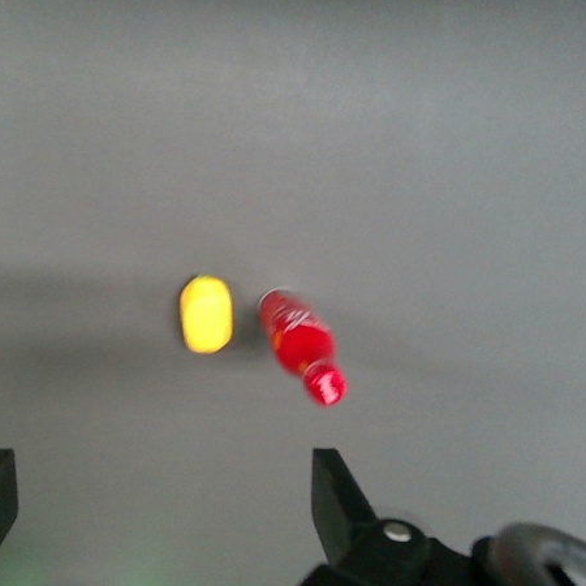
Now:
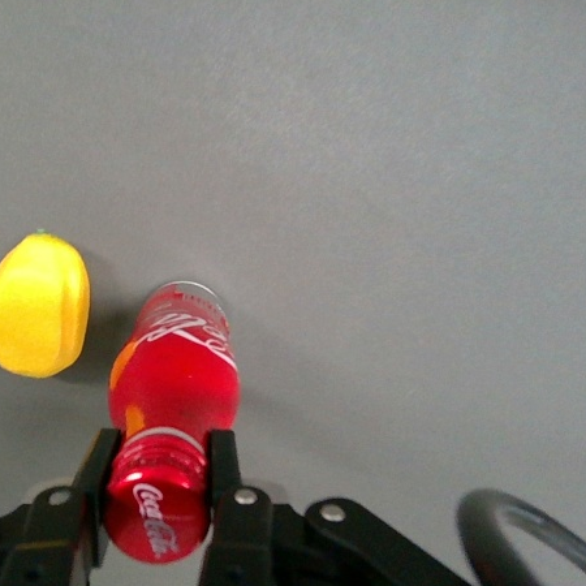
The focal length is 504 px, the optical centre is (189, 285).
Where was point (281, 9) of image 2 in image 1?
[308, 128]
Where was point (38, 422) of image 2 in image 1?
[205, 375]
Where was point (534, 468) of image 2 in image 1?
[494, 353]
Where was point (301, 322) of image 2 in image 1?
[345, 295]
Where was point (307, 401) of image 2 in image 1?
[355, 338]
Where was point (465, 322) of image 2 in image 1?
[439, 278]
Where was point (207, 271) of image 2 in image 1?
[288, 277]
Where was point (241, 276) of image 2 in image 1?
[307, 276]
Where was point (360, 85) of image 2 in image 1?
[358, 160]
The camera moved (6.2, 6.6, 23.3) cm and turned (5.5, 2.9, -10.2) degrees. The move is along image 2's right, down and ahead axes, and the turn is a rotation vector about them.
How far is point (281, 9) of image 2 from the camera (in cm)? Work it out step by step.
Match in image 1: (308, 128)
Lens distortion: small
With the camera's turn undone = (308, 128) rotated by (-5.5, -2.9, 10.2) degrees = (300, 201)
Shift in y = 201 − 9 = 192 px
Pixels from centre = 201 − 285 = -84 px
Depth = (focal length × move down − pixels from centre × move ahead) ÷ shift = (504 × 6.6 − (-84) × 23.3) ÷ 192 = (3326.4 − (-1957.2)) ÷ 192 = 5283.6 ÷ 192 = 27.5 cm
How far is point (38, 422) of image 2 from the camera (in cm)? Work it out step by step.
Match in image 1: (205, 375)
Lens distortion: small
With the camera's turn undone = (205, 375) rotated by (-5.5, -2.9, 10.2) degrees = (159, 425)
Shift in x = 159 − 38 = 121 px
Pixels from centre = 159 − 189 = -30 px
Depth = (focal length × move right − pixels from centre × move ahead) ÷ shift = (504 × 6.2 − (-30) × 23.3) ÷ 121 = (3124.8 − (-699)) ÷ 121 = 3823.8 ÷ 121 = 31.6 cm
